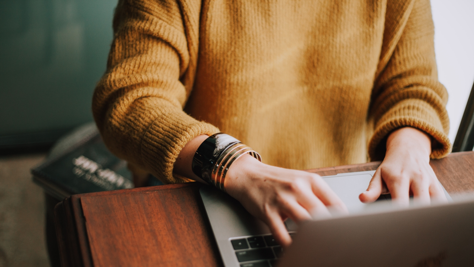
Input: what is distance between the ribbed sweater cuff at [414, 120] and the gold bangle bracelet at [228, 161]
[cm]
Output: Just about 30.0 cm.
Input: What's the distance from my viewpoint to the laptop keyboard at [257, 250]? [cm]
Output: It's roughly 42.7 cm from the lens.
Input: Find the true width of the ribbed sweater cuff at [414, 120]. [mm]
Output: Somewhere near 98 mm.
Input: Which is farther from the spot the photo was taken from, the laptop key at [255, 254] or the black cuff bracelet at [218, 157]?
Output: The black cuff bracelet is further away.
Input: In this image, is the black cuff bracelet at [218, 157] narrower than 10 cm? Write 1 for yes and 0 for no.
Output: 1
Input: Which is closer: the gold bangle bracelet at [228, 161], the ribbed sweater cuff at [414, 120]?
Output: Looks like the gold bangle bracelet.
